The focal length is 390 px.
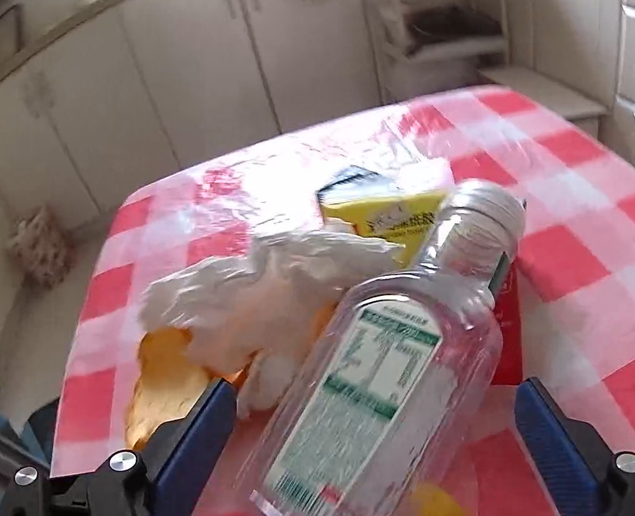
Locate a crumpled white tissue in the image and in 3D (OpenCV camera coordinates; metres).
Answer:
[276, 291], at (-0.018, 0.015, 0.171)

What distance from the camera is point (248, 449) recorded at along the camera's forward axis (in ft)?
0.57

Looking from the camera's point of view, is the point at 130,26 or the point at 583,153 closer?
the point at 583,153

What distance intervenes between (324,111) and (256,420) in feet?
4.01

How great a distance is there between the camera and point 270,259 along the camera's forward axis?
0.17 meters

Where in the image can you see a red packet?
(507, 322)

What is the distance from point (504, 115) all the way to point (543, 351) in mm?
290

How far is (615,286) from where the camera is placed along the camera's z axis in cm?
17.9

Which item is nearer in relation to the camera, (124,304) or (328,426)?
(328,426)

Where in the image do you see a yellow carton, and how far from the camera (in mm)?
[395, 222], 205 mm

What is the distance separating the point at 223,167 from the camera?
0.41m

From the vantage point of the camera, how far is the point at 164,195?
0.40 meters

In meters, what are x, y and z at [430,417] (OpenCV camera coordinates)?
(0.034, 0.049, 0.107)

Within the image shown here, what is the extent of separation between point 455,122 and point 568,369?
0.29 metres

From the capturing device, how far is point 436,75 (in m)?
1.03

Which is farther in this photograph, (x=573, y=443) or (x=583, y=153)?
(x=583, y=153)

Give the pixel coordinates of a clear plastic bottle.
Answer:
(376, 391)

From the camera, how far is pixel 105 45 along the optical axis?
95.0 centimetres

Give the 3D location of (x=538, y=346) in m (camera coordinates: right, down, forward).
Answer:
(0.113, 0.045, 0.171)

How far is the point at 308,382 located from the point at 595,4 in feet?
3.21

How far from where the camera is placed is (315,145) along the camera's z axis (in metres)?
0.39
